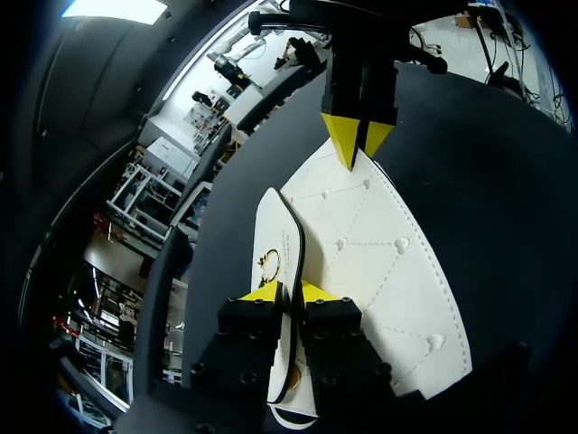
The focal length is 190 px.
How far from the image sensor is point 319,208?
0.461ft

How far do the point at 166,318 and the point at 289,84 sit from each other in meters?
1.66

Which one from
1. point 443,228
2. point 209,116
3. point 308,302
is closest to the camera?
point 308,302

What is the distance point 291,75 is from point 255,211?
4.241 feet

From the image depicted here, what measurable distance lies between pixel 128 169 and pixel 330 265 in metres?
5.21

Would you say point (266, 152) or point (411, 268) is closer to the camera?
point (411, 268)

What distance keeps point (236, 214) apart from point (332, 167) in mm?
296

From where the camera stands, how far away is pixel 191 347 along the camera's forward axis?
26.9 centimetres

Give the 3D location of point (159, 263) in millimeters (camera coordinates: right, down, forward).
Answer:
(-805, 303, 966)

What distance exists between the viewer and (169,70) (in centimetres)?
329.7

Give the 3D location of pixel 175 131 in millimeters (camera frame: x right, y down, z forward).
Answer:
(-3544, -2611, 4828)

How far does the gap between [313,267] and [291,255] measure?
0.02 meters

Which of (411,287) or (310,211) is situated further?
(310,211)

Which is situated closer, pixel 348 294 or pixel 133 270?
pixel 348 294

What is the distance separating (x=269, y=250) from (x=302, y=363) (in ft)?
0.32

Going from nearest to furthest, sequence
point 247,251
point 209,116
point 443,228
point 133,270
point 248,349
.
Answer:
point 248,349 < point 443,228 < point 247,251 < point 133,270 < point 209,116

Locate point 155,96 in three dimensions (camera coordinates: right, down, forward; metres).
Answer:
(-3.837, -3.421, 3.711)

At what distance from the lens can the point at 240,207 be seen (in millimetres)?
401

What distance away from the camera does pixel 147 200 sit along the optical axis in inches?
127.21

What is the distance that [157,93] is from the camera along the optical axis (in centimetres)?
367.5

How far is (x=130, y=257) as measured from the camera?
3.46 meters

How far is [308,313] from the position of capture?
0.244ft

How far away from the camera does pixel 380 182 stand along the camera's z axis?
0.10 metres
